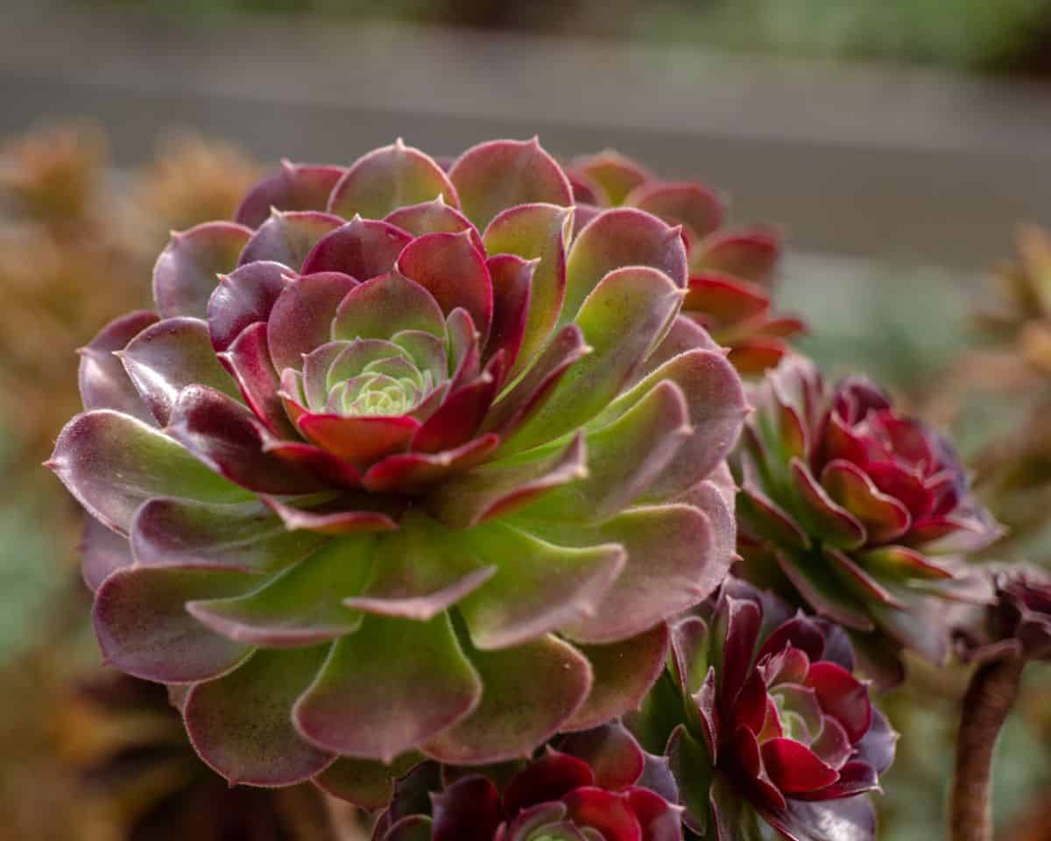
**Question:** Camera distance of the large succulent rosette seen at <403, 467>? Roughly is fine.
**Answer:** 346 millimeters

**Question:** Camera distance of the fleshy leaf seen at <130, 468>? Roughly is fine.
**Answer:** 364 millimeters

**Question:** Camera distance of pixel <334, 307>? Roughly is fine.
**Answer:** 370 millimeters

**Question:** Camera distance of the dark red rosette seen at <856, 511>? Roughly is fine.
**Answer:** 417 millimeters

